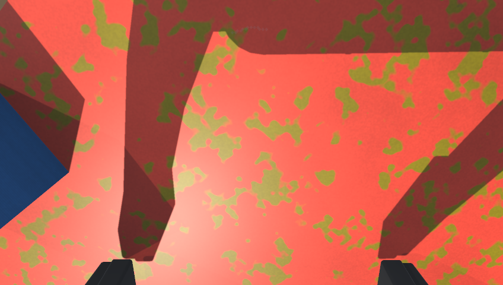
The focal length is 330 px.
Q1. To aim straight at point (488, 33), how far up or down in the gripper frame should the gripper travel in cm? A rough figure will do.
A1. up 8 cm

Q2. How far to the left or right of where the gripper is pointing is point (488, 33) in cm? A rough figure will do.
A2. right 6 cm

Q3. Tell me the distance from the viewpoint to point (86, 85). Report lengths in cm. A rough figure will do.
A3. approx. 10 cm

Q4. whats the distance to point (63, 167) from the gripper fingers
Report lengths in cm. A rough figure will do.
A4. approx. 7 cm

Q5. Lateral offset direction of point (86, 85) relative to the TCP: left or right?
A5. left

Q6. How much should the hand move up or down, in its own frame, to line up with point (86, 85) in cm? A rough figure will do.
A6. up 6 cm

